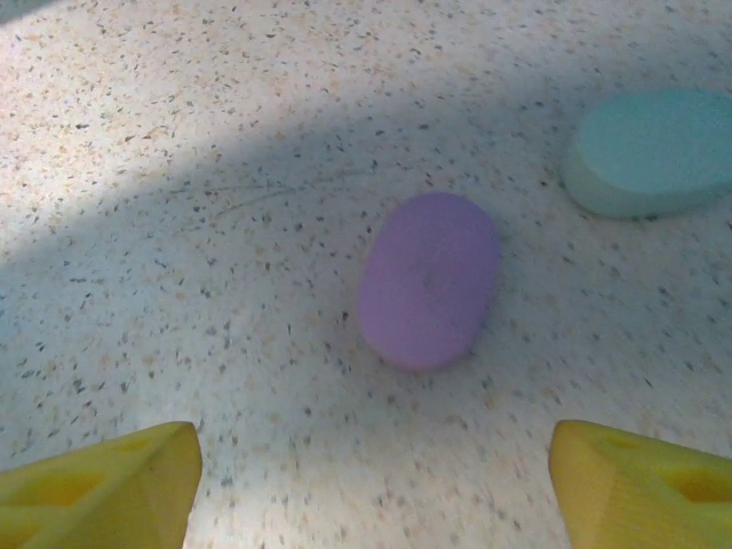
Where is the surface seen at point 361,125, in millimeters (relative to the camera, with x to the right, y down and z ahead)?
(-2, -66, 192)

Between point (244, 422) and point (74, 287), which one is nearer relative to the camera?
point (244, 422)

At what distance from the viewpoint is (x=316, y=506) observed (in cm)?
14.4

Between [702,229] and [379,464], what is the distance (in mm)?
144

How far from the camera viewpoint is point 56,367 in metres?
0.17

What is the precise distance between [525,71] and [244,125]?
12.6cm

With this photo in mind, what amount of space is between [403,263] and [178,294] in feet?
0.30

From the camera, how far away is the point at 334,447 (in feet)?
0.49

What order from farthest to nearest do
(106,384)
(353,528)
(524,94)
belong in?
(524,94) > (106,384) > (353,528)

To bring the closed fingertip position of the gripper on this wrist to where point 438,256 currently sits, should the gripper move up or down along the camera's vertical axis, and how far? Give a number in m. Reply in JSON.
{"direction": "up", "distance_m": 0.042}

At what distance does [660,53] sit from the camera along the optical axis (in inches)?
7.50

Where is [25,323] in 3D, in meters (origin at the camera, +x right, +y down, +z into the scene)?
(-0.135, 0.017, 0.175)

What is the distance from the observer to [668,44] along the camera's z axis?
7.55 inches

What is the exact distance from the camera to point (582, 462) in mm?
81

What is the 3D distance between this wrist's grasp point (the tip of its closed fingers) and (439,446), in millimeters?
62

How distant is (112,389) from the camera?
0.535 feet

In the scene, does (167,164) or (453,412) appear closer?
(453,412)

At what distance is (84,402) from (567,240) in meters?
0.19

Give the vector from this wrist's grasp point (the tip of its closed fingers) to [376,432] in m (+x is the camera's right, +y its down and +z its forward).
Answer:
(0.002, 0.017, 0.057)

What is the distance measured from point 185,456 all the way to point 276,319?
0.08m

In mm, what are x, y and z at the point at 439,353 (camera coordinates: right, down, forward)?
(21, 22, 133)

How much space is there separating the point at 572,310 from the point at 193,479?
0.427 feet

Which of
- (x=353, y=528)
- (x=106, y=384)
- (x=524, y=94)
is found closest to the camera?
(x=353, y=528)

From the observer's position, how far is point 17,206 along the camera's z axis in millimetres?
195

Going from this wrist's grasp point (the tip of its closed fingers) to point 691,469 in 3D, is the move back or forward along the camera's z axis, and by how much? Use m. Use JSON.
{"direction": "back", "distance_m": 0.023}

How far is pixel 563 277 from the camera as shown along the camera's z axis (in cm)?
16.2
